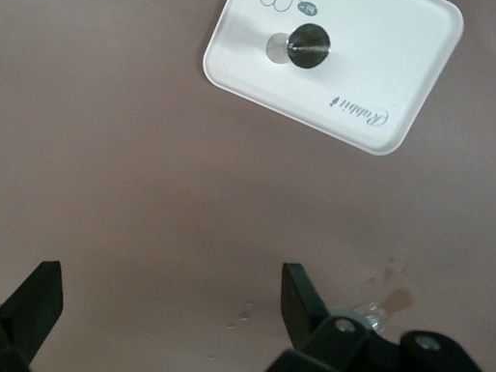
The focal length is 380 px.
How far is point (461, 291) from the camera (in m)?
0.607
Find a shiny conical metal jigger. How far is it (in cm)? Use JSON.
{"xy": [304, 47], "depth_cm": 40.1}
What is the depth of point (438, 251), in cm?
58.9
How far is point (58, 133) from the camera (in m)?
0.527
